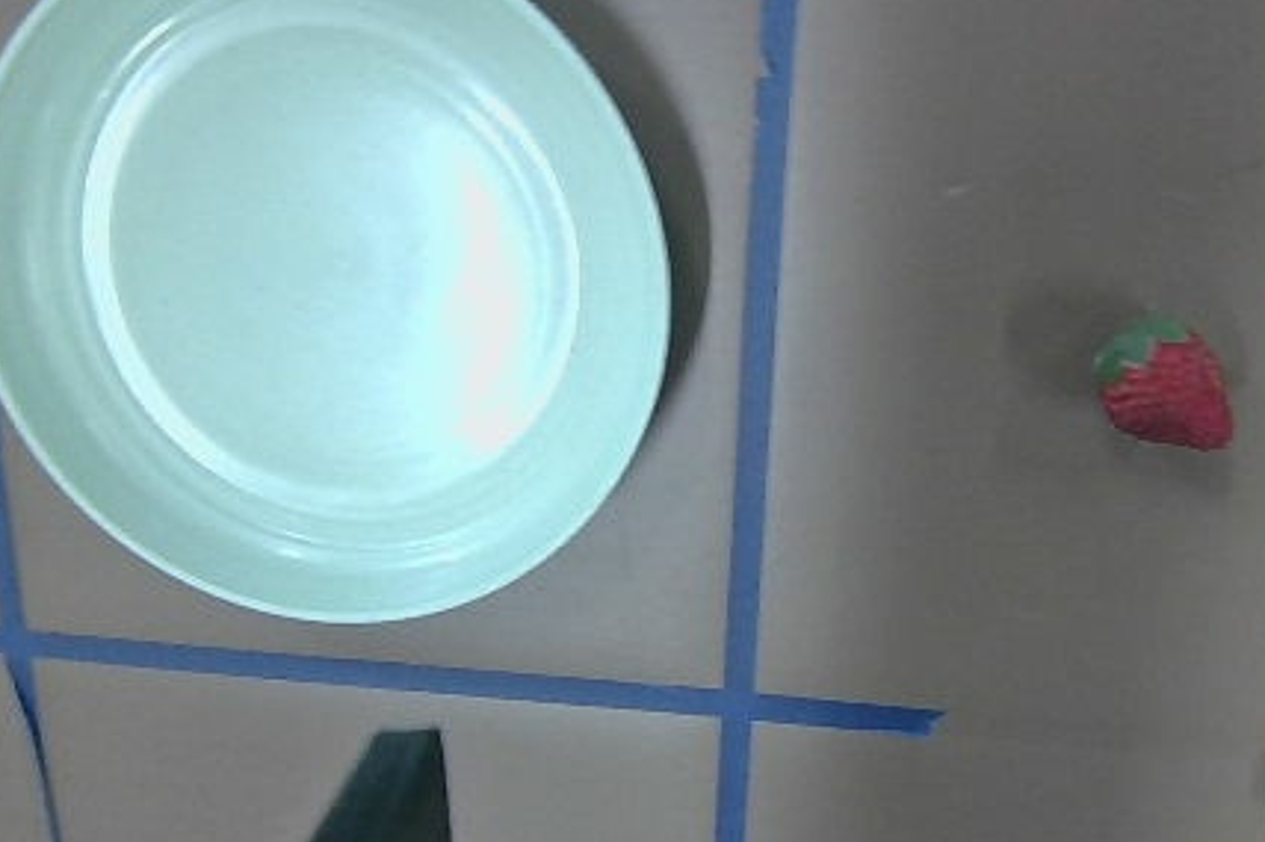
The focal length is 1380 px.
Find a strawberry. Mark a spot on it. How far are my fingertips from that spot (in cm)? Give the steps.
Where the fingertips would meet: pixel (858, 758), depth ≈ 15.9 cm
Strawberry: pixel (1160, 370), depth ≈ 35.3 cm
Forward = object depth - fingertip depth = 35.3 - 15.9 = 19.4 cm
Right of the fingertips ≈ 9.1 cm
Down from the fingertips ≈ -5.2 cm
Total distance = √(forward² + right² + down²) = √(19.4² + 9.1² + (-5.2)²) = 22.1 cm
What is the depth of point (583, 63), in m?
0.343
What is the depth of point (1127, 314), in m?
0.377
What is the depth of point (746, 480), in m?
0.404
